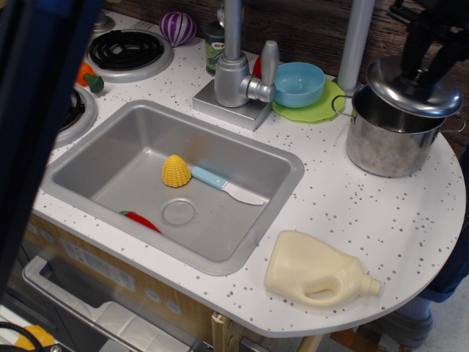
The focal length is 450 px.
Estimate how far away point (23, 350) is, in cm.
26.5
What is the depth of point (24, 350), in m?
0.27
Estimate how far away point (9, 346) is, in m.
0.27
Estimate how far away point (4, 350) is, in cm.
26.5
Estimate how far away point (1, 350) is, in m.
0.26
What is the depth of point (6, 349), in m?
0.27
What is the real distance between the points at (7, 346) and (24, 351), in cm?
1.1
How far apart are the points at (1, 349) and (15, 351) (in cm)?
0.9
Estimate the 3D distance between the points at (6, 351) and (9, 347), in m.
0.002
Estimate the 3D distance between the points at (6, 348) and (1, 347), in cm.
0.3
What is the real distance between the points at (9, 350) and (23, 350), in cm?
0.8
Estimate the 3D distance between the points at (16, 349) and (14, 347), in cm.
0.2
